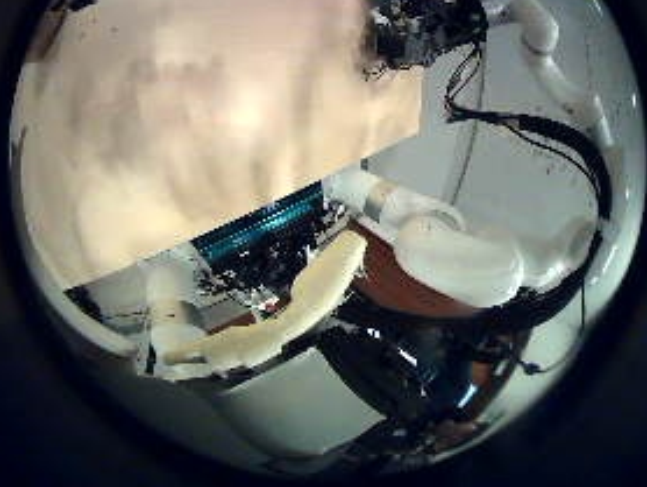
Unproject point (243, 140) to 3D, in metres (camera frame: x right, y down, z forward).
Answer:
(-0.122, -0.139, 0.214)

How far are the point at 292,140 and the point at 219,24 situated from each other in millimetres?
214

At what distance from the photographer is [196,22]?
0.059 metres

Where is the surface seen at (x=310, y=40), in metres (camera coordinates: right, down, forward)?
(-0.023, -0.296, 0.144)

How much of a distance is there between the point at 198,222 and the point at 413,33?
0.504 m

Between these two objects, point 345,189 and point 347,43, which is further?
point 345,189

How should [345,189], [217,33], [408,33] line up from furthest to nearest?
[345,189] → [408,33] → [217,33]

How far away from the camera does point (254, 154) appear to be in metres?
0.240

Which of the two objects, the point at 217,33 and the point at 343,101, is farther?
the point at 343,101

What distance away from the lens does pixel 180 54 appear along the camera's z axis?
84 millimetres

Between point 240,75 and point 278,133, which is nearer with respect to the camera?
point 240,75

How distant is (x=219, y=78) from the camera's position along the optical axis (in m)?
0.133

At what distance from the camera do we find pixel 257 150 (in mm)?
238

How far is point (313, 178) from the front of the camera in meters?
0.347

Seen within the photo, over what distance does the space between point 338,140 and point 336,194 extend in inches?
5.69

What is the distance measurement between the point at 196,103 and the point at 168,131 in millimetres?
53

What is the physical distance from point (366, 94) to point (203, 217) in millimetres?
409

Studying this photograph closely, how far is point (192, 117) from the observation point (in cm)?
15.2

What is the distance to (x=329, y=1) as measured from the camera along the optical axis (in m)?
0.094

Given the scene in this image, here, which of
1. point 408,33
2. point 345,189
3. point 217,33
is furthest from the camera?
point 345,189

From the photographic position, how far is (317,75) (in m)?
0.196

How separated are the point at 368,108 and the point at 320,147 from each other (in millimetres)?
161

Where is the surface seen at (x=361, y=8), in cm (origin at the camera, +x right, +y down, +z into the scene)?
(7.9, -41.9, 11.9)
